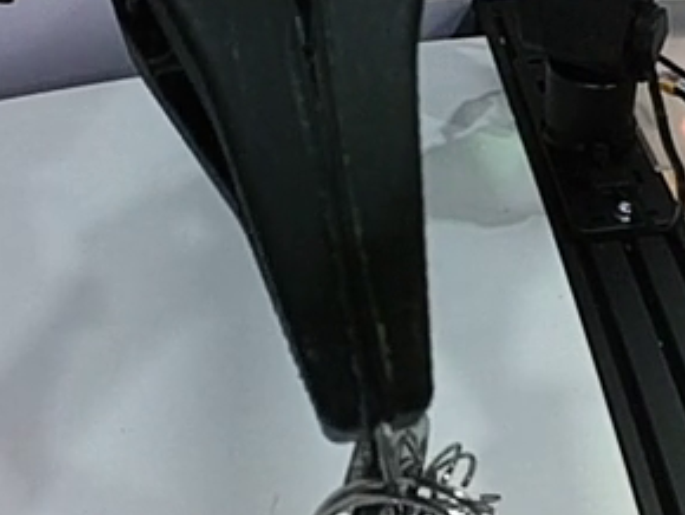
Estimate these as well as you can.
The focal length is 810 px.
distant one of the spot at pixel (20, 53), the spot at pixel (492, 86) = the spot at pixel (20, 53)
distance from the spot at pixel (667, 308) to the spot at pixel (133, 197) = 36cm
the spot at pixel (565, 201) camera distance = 50cm
